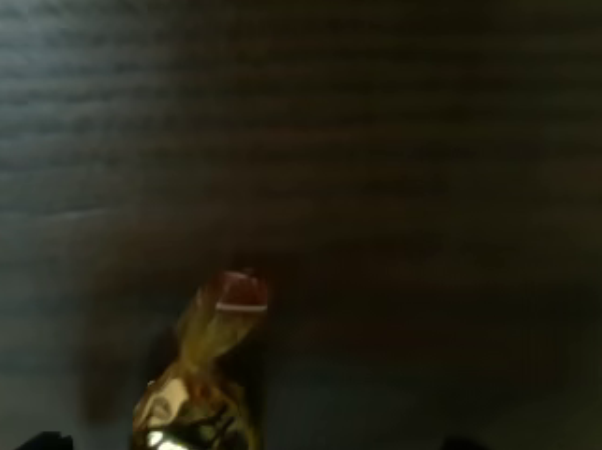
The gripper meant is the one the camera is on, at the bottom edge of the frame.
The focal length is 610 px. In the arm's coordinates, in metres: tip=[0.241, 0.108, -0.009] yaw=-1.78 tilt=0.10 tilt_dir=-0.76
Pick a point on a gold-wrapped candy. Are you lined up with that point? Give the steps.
Gold-wrapped candy: pixel (202, 422)
Spot straight below the gripper: (265, 438)
Gap right in the picture ≈ -0.009 m
Gap up in the picture ≈ 0.006 m
Picture right, in the arm's axes = (cos(yaw), sin(yaw)) = (cos(-1.78), sin(-1.78)) = (-0.208, -0.978)
Picture up, in the arm's axes = (-sin(yaw), cos(yaw)) = (0.978, -0.208)
Move = gap right × picture right + gap up × picture up = -0.009 × (-0.208, -0.978) + 0.006 × (0.978, -0.208) = (0.008, 0.008) m
Goal = tip + move = (0.241, 0.108) + (0.008, 0.008) = (0.249, 0.116) m
Distance to move = √(0.008² + 0.008²) = 0.011 m
Lined up (within 0.02 m)? 0.011 < 0.02, so yes
